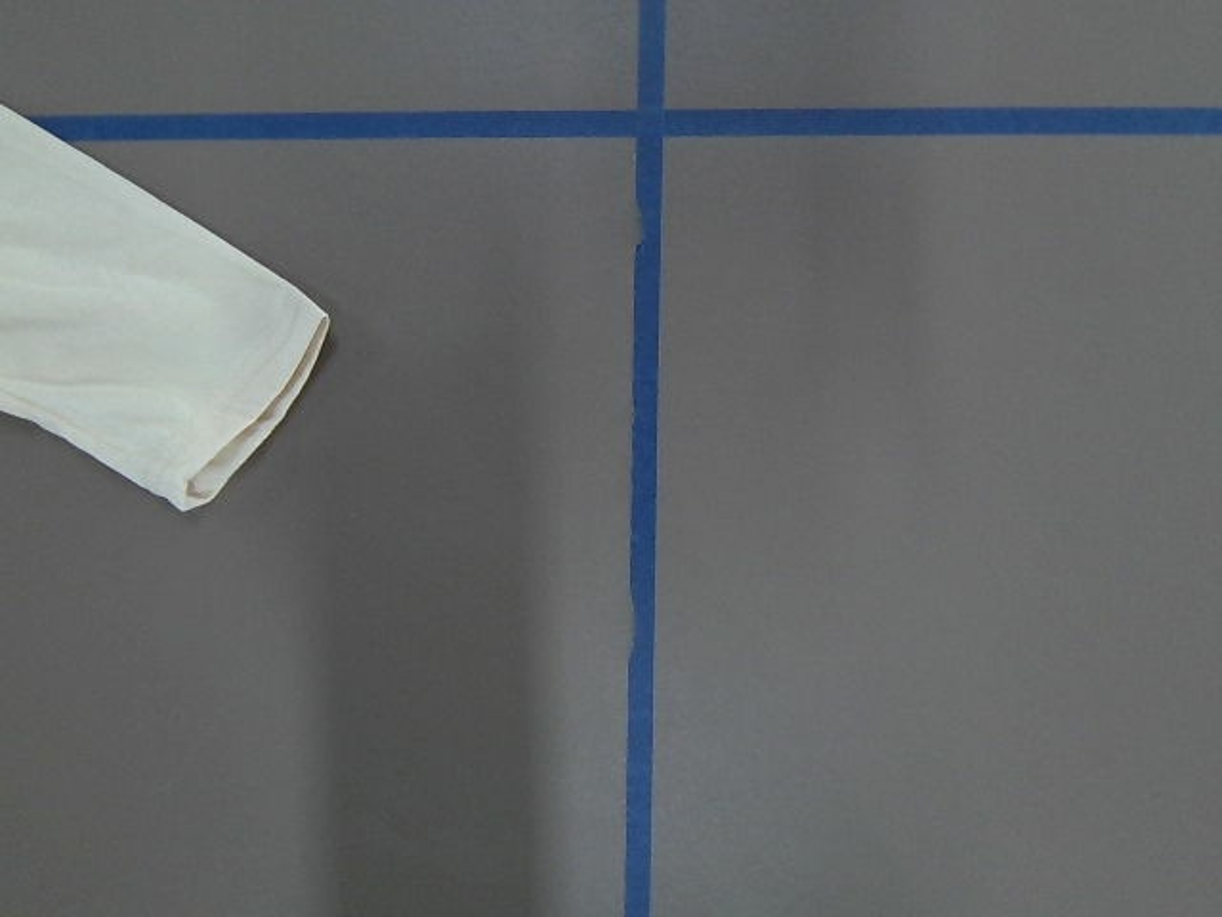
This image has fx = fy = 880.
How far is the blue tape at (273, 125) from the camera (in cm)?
34.6
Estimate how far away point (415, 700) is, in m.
0.349
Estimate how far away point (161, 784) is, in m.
0.355
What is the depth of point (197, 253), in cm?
34.4
